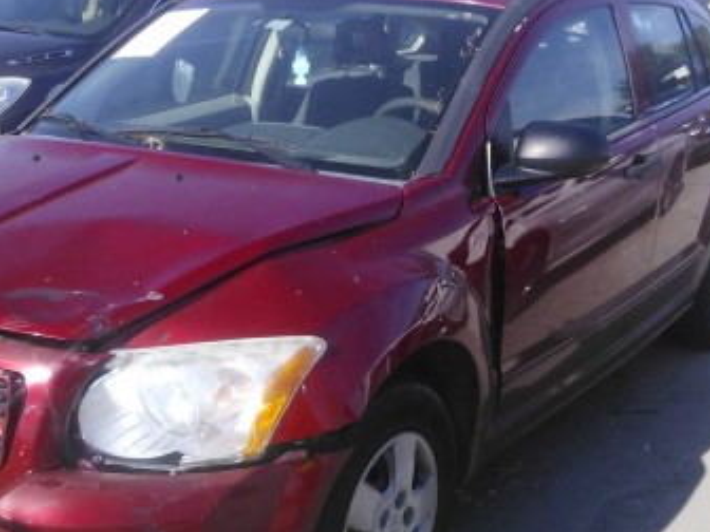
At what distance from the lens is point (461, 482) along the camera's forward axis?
3.55m

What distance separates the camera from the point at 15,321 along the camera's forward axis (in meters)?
2.59

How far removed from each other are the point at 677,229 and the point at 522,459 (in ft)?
3.86

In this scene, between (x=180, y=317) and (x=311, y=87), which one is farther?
(x=311, y=87)

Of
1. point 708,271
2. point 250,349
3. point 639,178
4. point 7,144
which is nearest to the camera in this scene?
point 250,349

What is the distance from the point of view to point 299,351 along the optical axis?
270 centimetres

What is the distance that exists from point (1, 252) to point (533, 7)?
200 centimetres

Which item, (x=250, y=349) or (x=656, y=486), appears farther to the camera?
(x=656, y=486)

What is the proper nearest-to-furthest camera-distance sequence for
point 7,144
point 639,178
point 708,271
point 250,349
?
point 250,349, point 7,144, point 639,178, point 708,271

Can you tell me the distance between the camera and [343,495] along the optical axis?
2.81 m

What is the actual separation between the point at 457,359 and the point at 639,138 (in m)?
1.61

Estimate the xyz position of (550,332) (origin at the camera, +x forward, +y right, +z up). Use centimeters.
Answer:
(395, 63, -22)

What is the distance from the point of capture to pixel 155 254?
284 cm

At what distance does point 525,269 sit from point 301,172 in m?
0.79

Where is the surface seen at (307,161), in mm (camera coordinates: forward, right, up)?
(3507, -141, 306)

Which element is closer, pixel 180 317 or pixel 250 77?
pixel 180 317

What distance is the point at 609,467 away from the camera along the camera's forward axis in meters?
4.51

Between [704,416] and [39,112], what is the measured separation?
293 centimetres

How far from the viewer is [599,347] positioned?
438 cm

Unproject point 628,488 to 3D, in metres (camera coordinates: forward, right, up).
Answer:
(4.33, 0.97, -0.79)

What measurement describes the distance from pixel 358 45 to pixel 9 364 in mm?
1841

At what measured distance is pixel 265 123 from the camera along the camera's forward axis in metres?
3.81

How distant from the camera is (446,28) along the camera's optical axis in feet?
12.8
